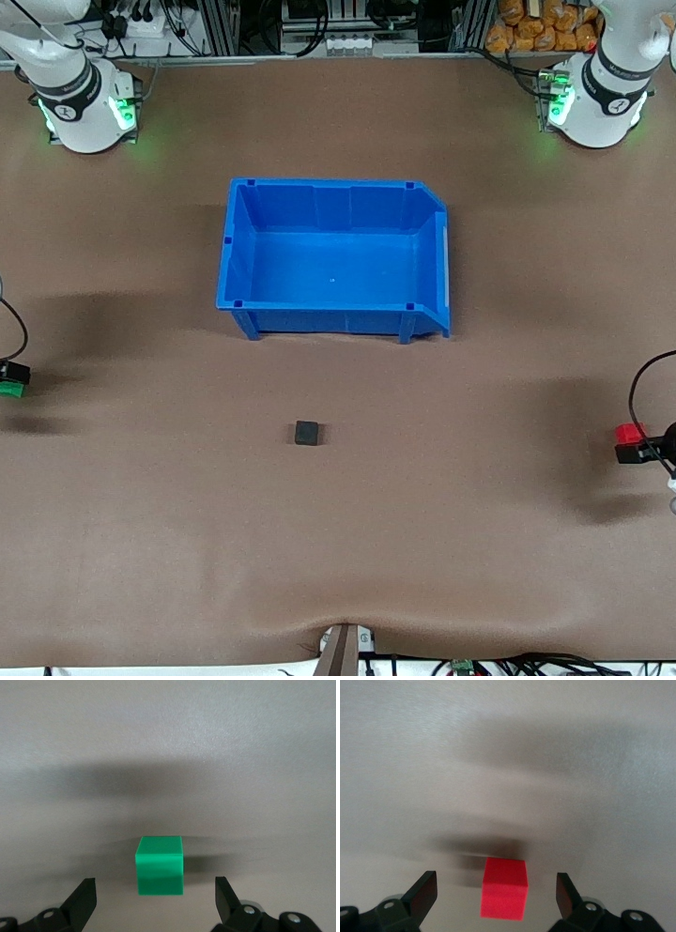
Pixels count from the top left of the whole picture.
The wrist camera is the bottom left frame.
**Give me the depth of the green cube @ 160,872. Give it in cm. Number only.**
14.9

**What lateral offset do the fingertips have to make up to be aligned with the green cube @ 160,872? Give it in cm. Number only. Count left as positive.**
-0.4

